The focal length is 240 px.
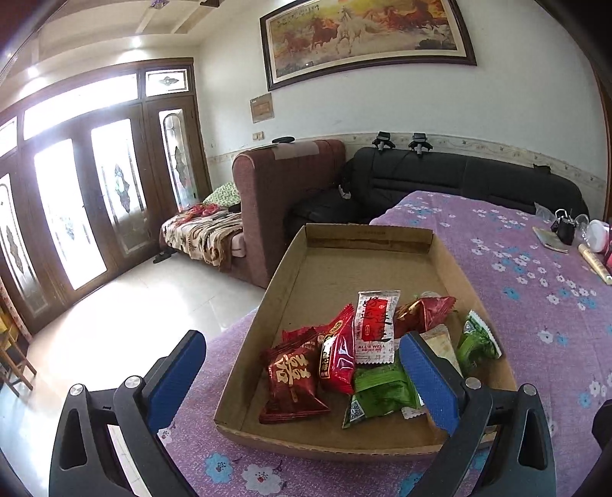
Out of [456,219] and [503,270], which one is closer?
[503,270]

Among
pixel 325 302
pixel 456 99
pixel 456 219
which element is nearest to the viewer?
pixel 325 302

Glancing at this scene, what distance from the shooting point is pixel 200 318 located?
1417 mm

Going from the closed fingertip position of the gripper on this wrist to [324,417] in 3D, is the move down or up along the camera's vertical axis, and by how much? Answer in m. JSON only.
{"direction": "down", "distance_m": 0.075}

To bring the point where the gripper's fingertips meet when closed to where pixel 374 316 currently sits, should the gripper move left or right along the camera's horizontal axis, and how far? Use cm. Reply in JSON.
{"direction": "right", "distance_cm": 5.8}

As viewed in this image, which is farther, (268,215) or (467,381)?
(268,215)

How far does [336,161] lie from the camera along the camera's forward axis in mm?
1662

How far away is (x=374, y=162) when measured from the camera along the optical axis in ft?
4.797

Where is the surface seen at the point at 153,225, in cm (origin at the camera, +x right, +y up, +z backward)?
(-183.4, 47.2, -246.1)

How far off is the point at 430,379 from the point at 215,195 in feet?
8.651

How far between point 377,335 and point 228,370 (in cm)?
13.1

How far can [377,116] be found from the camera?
1493mm

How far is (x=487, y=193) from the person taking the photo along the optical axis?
41.23 inches

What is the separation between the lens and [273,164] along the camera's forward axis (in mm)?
1222

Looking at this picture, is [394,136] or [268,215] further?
[394,136]

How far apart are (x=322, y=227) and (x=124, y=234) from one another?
2811 millimetres

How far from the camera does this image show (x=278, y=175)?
1.272 metres

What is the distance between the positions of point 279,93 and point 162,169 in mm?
1671

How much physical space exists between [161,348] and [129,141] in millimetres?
2372

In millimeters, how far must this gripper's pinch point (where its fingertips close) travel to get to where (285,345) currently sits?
59

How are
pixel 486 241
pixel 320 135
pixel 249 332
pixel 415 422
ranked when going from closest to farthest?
pixel 415 422 → pixel 249 332 → pixel 486 241 → pixel 320 135

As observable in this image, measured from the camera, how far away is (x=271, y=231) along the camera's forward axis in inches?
54.10

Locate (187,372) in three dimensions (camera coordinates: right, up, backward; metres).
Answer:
(-0.049, -0.046, -0.084)

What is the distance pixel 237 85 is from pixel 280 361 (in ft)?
9.594

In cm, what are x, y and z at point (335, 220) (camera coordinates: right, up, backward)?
(19.0, 25.4, -133.7)

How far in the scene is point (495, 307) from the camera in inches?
8.32

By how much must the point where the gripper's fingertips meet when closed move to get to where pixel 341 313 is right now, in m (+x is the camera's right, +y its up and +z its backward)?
(0.032, -0.005, -0.057)
